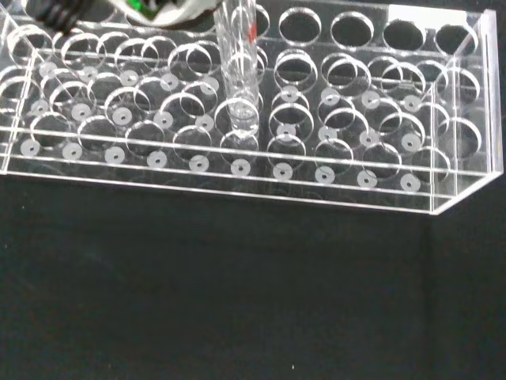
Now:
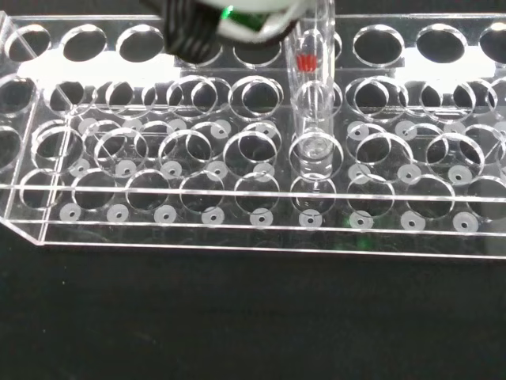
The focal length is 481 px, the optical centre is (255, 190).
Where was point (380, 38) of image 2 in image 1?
[304, 18]
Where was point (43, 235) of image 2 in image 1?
[6, 166]
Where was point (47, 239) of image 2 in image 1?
[9, 169]
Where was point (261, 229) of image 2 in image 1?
[195, 174]
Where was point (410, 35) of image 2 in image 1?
[328, 19]
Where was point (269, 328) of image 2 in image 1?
[198, 254]
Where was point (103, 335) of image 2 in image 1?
[58, 253]
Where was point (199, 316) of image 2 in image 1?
[141, 242]
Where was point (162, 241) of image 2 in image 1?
[113, 178]
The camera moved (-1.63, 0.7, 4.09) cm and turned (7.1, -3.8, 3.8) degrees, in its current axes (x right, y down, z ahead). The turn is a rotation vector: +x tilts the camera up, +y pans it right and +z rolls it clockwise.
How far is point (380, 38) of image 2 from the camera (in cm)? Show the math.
Match in image 1: (304, 18)
Lens distortion: small
Corrected for the turn = (304, 18) rotated by (-7.1, 3.8, -3.8) degrees = (325, 78)
Disparity in x = 325 - 380 = -55 px
Pixels from centre = 325 - 255 = 70 px
Depth = (focal length * move right - pixels from centre * move ahead) / disparity = (481 * (-1.63) - 70 * 4.09) / (-55) = (-784.03 - 286.3) / (-55) = -1070.33 / (-55) = 19.5 cm
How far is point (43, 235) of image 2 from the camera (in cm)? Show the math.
Match in image 1: (6, 166)
Lens distortion: small
Corrected for the turn = (6, 166) rotated by (-7.1, 3.8, -3.8) degrees = (45, 241)
Disparity in y = 241 - 235 = 6 px, too small to triangulate
Depth by eye: about 24.0 cm
